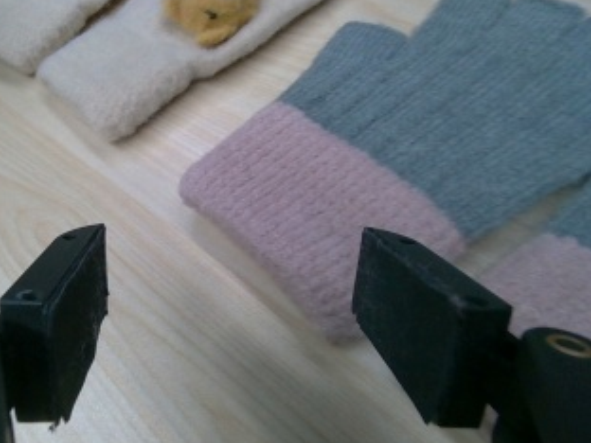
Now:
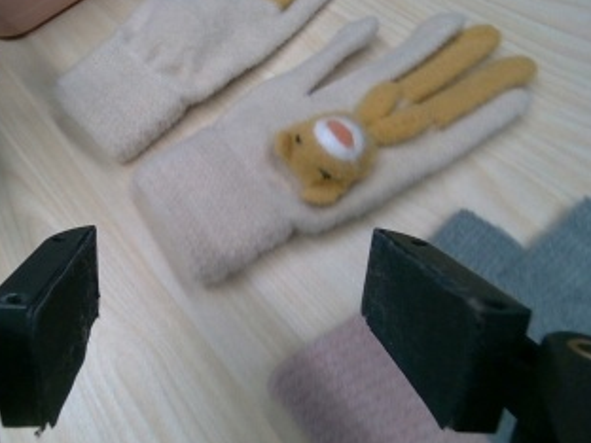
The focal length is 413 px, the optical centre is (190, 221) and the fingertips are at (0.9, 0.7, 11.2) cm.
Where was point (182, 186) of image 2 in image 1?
[83, 63]
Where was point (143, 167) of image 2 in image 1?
[45, 60]
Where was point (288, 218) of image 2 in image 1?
[185, 60]
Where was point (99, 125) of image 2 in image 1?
[1, 40]
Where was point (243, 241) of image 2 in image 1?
[143, 85]
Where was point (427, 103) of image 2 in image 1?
out of view
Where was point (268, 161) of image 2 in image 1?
[162, 28]
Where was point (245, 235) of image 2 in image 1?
[144, 80]
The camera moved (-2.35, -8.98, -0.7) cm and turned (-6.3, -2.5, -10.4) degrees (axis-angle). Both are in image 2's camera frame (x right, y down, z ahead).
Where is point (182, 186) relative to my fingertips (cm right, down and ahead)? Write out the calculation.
Same point in image 1: (83, 63)
Lens distortion: small
Without the rotation = (83, 63) rotated by (6.3, 2.5, 10.4) degrees = (133, -6)
Parallax in y = -6 - 186 = -192 px
Pixels from centre = -6 - 221 = -227 px
Depth = (focal length * move down - pixels from centre * move ahead) / parallax = (413 * (-8.98) - (-227) * (-0.7)) / (-192) = (-3708.74 - 158.9) / (-192) = -3867.64 / (-192) = 20.1 cm
Right of the camera = (x - centre x) * depth / focal length = (182 - 190) * 20.1 / 413 = -0.4 cm
Down from the camera = (y - centre y) * depth / focal length = (186 - 221) * 20.1 / 413 = -1.7 cm
From the fingertips = (right, down, depth) - fingertips = (-0.4, -1.7, 20.1) - (0.9, 0.7, 11.2) = (-1.3, -2.4, 8.9) cm
Between the fingers? no
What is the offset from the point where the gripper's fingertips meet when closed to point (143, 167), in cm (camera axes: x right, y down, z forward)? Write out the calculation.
Same point in image 1: (45, 60)
Lens distortion: small
Without the rotation = (45, 60) rotated by (6.3, 2.5, 10.4) degrees = (94, -16)
Parallax in y = -16 - 167 = -183 px
Pixels from centre = -16 - 221 = -237 px
Depth = (focal length * move down - pixels from centre * move ahead) / parallax = (413 * (-8.98) - (-237) * (-0.7)) / (-183) = (-3708.74 - 165.9) / (-183) = -3874.64 / (-183) = 21.2 cm
Right of the camera = (x - centre x) * depth / focal length = (143 - 190) * 21.2 / 413 = -2.4 cm
Down from the camera = (y - centre y) * depth / focal length = (167 - 221) * 21.2 / 413 = -2.8 cm
From the fingertips = (right, down, depth) - fingertips = (-2.4, -2.8, 21.2) - (0.9, 0.7, 11.2) = (-3.3, -3.5, 10.0) cm
Between the fingers? no
